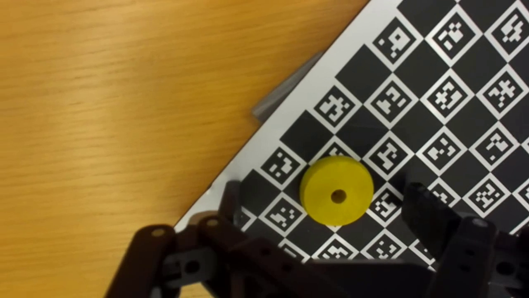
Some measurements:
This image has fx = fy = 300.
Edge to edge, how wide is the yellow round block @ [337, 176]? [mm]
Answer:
Somewhere near 37 mm.
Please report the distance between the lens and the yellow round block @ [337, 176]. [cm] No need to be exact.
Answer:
That's 15 cm.
